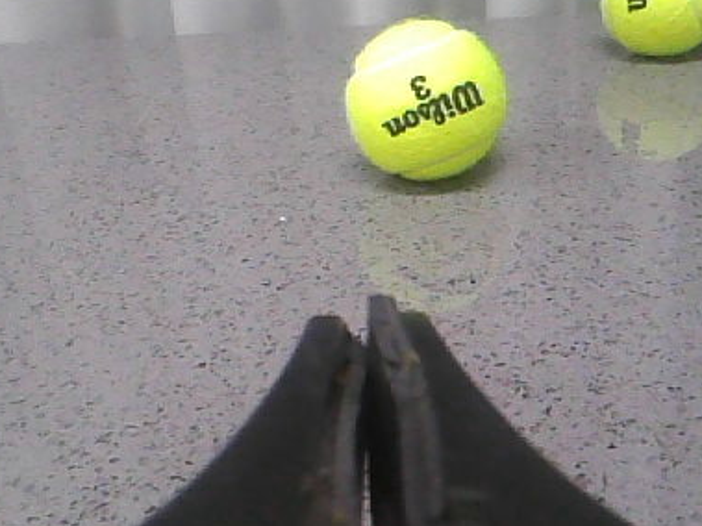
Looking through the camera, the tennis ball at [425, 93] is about 14 inches away.
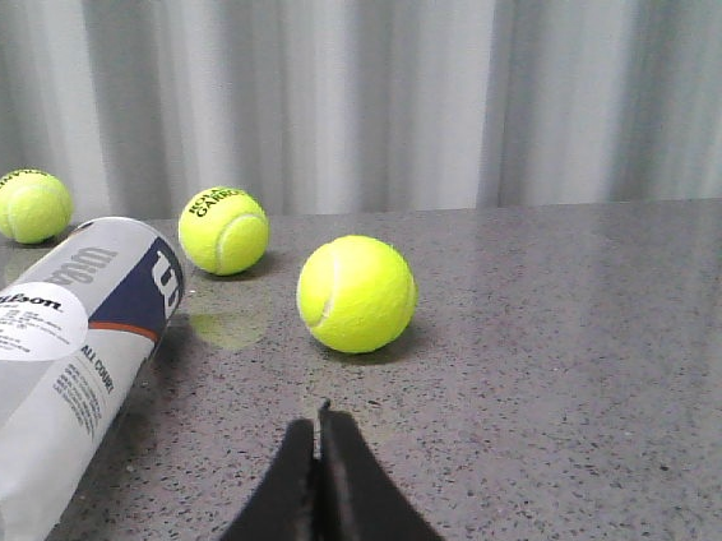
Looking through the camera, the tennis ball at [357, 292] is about 13 inches away.
